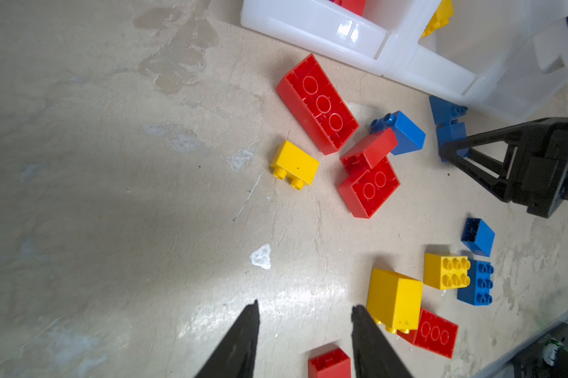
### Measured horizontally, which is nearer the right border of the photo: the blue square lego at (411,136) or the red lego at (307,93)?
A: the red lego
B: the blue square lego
B

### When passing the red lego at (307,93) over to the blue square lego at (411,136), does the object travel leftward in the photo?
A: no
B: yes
A

